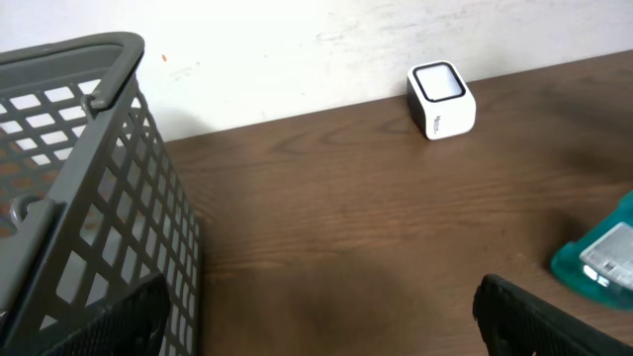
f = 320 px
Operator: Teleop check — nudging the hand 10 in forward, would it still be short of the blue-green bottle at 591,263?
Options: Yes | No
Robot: No
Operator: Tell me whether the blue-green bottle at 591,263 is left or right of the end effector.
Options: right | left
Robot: right
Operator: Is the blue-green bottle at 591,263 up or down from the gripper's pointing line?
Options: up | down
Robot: down
